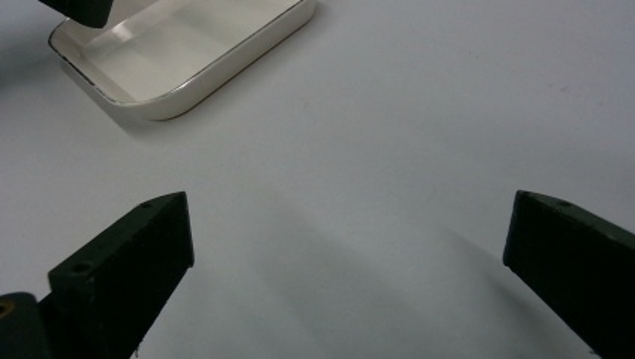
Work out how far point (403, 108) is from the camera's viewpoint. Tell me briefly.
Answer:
Roughly 15.3 cm from the viewpoint.
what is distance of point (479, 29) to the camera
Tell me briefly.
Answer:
Roughly 17.8 cm.
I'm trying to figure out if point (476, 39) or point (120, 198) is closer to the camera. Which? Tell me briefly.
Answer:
Should be point (120, 198).
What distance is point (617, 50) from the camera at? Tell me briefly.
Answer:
The depth is 15.2 cm.
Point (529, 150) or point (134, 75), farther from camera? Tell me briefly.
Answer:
point (134, 75)
